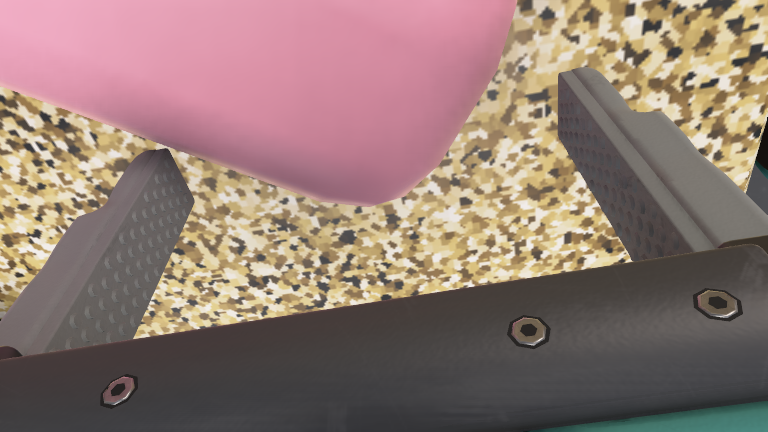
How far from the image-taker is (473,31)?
114mm

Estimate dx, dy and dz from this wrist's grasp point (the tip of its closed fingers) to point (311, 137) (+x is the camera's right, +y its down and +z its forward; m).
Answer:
(-0.011, 0.003, -0.028)

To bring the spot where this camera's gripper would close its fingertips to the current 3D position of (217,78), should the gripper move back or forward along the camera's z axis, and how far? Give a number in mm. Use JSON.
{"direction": "back", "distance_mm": 37}

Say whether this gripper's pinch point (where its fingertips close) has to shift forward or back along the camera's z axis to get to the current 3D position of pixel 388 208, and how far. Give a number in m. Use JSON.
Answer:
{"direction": "forward", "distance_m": 0.085}

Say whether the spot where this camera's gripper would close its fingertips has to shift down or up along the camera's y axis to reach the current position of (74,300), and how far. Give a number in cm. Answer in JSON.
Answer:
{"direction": "down", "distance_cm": 3.8}

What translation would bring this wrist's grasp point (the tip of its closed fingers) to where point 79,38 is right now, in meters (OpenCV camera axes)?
(-0.058, -0.015, -0.042)

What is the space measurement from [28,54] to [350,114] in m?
0.071

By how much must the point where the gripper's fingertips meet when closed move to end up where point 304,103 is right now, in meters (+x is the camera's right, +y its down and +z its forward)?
(-0.012, -0.004, -0.033)

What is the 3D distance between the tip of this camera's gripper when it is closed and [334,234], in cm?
10.1

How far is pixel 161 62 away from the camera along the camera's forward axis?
11.2 centimetres

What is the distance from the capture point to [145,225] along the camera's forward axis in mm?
131

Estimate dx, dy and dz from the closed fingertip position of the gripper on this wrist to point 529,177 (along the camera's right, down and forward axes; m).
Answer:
(0.069, 0.005, 0.075)

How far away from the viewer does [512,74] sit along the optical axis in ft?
0.649

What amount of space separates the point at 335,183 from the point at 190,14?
0.051 metres

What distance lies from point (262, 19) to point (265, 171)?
4.0cm

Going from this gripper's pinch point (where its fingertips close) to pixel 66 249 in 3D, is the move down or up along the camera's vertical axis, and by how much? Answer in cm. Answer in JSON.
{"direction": "down", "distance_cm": 2.9}

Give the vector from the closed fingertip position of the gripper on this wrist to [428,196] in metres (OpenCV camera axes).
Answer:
(0.026, 0.013, 0.081)

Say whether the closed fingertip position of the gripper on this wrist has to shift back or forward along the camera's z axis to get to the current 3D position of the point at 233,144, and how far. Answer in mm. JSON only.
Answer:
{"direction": "back", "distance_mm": 24}

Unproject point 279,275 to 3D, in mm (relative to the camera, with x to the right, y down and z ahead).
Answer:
(-53, 30, 262)

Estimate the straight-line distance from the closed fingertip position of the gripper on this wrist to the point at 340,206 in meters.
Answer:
0.087
